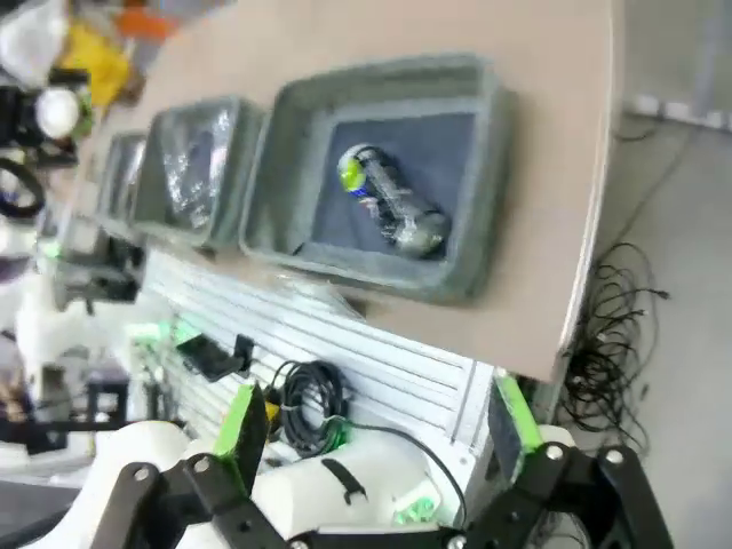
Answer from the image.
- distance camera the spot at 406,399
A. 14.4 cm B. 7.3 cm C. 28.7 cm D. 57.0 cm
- D.
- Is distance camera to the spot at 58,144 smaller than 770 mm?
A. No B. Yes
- B.
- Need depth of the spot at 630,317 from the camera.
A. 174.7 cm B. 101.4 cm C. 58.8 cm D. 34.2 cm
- B.
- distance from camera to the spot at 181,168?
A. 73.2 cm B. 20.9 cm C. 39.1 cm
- A.
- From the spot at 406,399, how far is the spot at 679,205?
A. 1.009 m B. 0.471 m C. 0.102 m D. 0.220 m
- A.
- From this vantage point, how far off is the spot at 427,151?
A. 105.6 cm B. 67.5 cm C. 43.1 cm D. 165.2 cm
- C.
